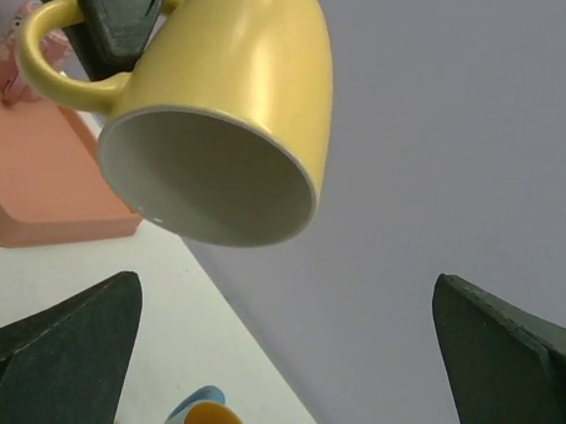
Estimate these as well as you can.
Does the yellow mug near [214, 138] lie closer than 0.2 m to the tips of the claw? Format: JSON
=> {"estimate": true}
